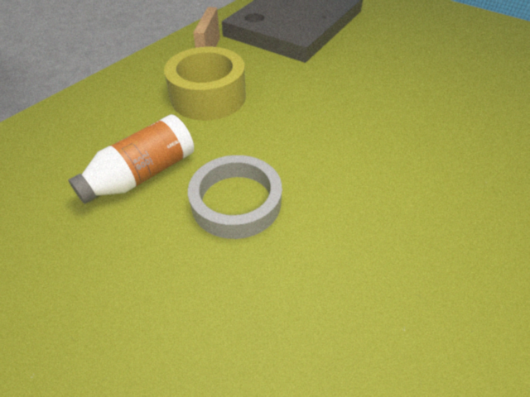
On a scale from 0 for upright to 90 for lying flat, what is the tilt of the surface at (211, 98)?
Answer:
about 0°
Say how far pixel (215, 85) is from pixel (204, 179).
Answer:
about 14.0 cm
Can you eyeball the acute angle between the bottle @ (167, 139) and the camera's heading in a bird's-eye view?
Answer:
about 47°
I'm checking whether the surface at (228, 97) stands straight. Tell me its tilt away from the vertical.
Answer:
about 0°
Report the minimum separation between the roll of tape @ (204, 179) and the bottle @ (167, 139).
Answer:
about 3.3 cm
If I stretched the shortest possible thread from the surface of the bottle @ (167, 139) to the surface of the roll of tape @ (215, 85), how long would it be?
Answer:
about 4.9 cm
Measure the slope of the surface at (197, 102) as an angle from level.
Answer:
about 90°
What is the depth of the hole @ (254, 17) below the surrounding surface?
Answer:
about 1.0 cm
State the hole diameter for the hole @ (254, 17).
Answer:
about 3.5 cm
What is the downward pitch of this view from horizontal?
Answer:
about 49°
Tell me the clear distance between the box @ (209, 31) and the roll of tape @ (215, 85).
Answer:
about 3.2 cm
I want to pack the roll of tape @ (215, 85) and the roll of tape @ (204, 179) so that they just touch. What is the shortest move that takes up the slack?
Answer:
about 10.0 cm
